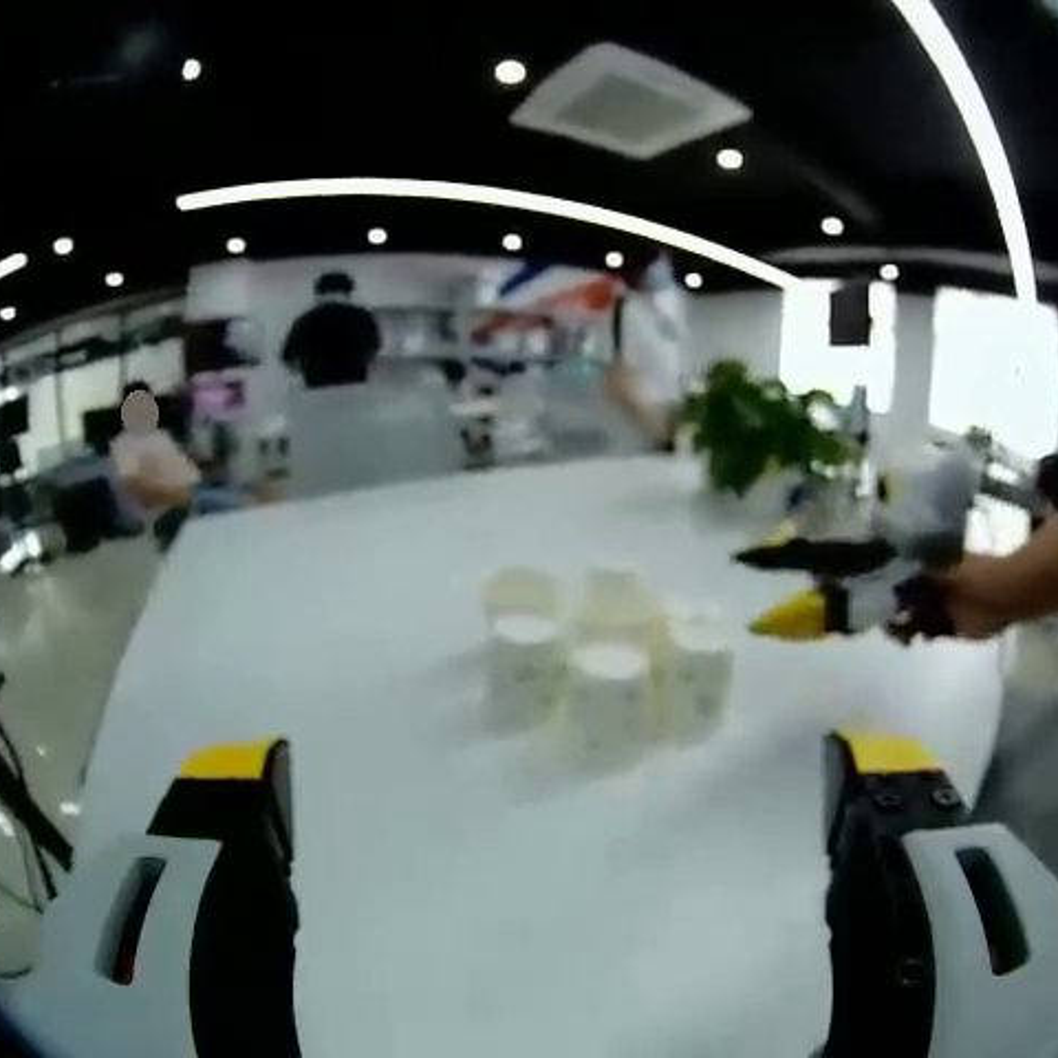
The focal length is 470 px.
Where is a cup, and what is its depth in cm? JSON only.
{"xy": [609, 682], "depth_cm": 29.4}
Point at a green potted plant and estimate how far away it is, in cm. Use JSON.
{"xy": [754, 430], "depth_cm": 74.4}
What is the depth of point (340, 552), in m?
0.70
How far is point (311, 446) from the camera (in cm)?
102.5
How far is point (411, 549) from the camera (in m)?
0.72
